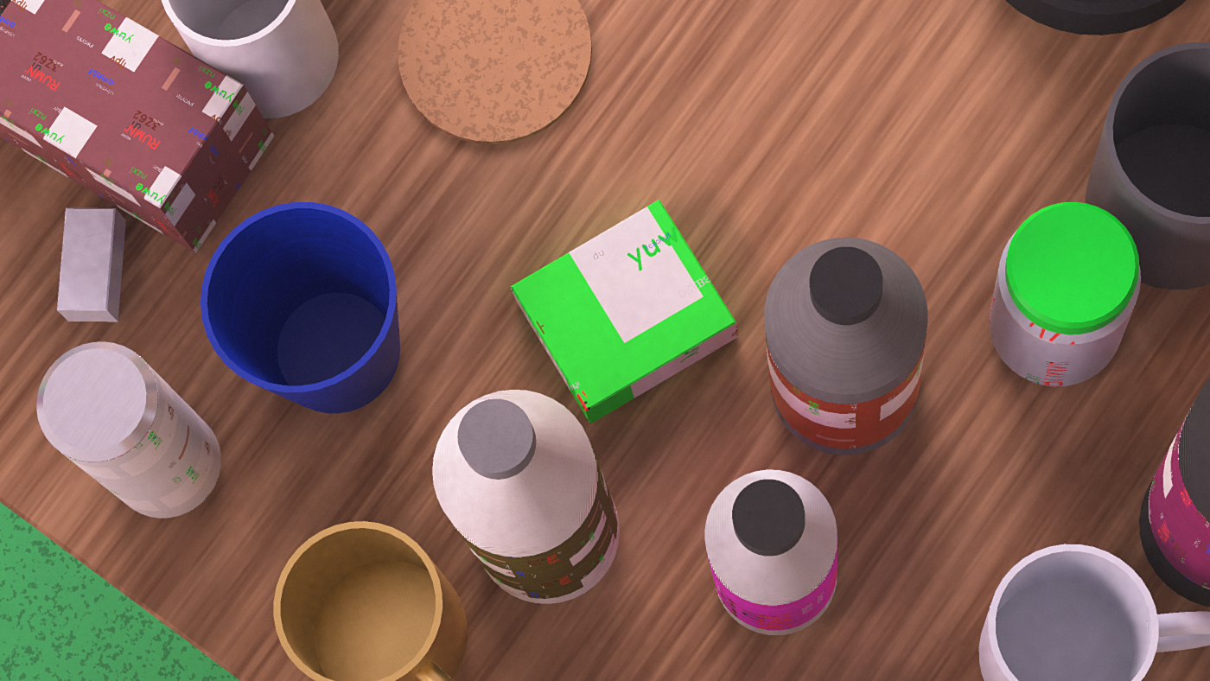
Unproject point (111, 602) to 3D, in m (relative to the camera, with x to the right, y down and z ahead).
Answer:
(-0.385, 0.205, 2.145)

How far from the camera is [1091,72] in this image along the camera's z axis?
1317 millimetres

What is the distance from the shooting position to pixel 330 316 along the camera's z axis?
4.306 ft

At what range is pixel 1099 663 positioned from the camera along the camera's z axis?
124.1 cm

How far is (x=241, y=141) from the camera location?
4.286 ft

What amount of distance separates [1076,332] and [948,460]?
0.372 feet

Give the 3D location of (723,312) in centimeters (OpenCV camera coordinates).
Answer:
(5.5, -1.3, 127.3)

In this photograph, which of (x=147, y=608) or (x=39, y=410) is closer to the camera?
(x=39, y=410)

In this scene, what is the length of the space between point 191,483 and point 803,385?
0.293 metres

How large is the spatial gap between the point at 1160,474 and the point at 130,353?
44.6 centimetres

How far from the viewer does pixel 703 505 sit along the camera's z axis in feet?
4.194

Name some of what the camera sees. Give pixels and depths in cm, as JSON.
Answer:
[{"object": "box", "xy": [625, 311], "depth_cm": 127.7}]

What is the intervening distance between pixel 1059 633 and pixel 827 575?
0.434 feet

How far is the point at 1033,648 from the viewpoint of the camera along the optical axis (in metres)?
1.245

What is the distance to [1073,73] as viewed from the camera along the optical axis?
131.7 cm

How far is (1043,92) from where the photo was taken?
131.6 cm

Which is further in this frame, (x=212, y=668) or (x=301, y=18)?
(x=212, y=668)

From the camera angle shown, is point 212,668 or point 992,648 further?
point 212,668
